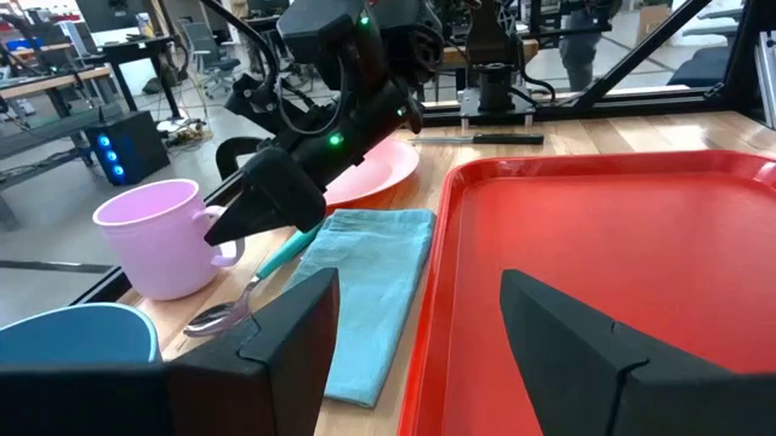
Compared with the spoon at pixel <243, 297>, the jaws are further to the right in the image.
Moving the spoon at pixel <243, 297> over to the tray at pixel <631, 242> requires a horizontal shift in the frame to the right.
